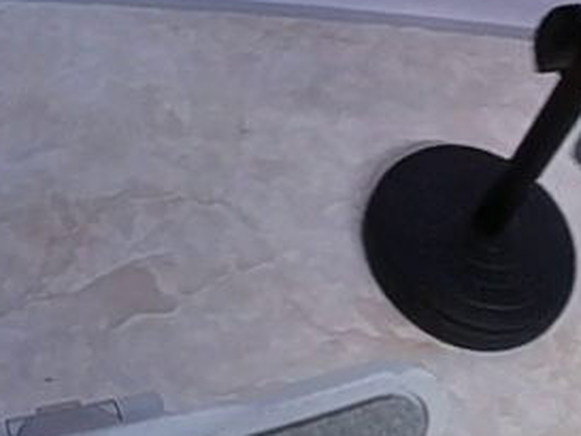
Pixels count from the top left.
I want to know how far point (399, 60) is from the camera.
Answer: 17.4 inches
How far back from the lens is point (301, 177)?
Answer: 14.8 inches
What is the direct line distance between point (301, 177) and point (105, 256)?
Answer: 4.2 inches
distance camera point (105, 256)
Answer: 12.8 inches
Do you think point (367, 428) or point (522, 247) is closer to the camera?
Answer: Point (367, 428)
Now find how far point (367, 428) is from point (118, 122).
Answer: 12.4 inches
